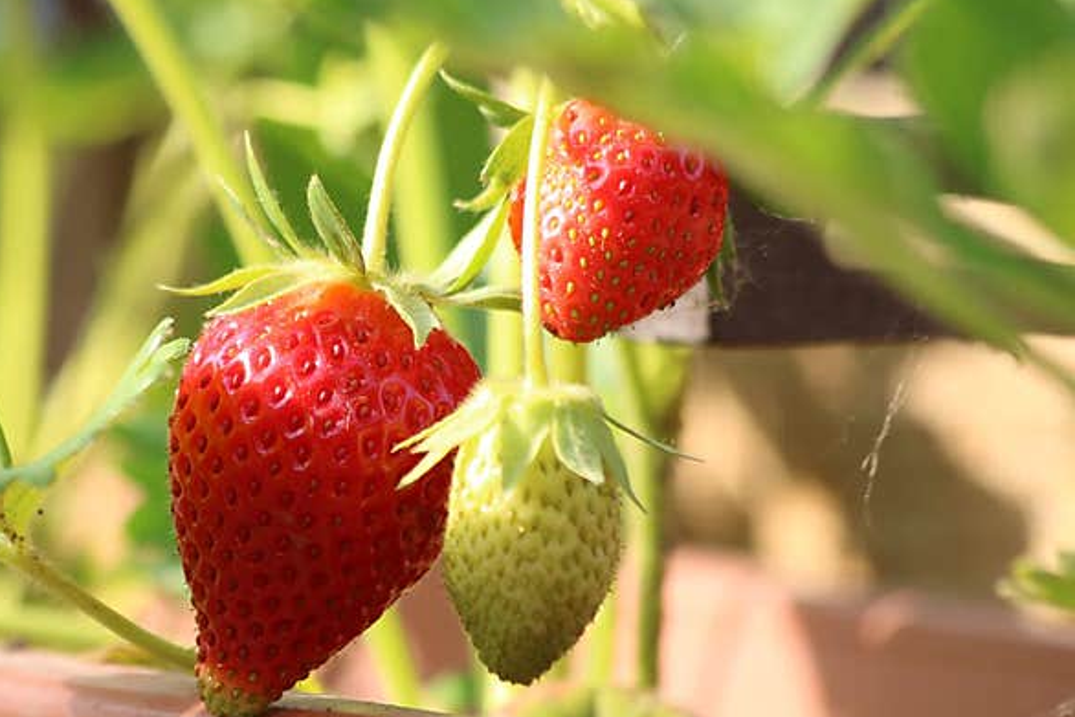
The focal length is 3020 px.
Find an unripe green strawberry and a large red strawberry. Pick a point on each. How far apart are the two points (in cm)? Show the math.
Unripe green strawberry: at (527, 521), depth: about 26.9 cm
Large red strawberry: at (305, 481), depth: about 28.1 cm
Difference across the image: about 2.0 cm
Depth difference = 28.1 - 26.9 = 1.2 cm
Straight-line distance = sqrt(difference across the image^2 + depth difference^2) = sqrt(2.0^2 + 1.2^2) = 2.3 cm
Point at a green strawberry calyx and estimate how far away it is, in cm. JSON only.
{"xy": [349, 259], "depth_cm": 28.9}
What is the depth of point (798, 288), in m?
0.339
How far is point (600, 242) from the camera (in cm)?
27.8
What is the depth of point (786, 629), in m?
0.434
